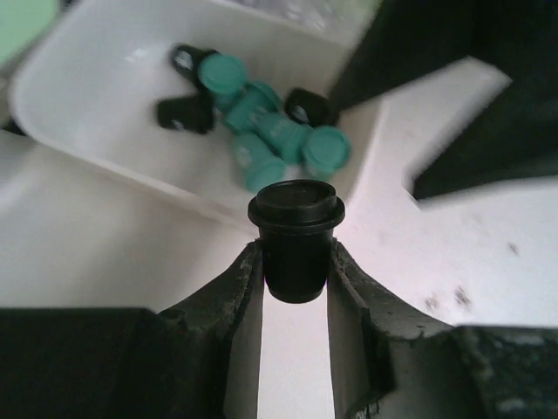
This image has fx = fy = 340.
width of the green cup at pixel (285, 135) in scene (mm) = 29
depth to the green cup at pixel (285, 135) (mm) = 269
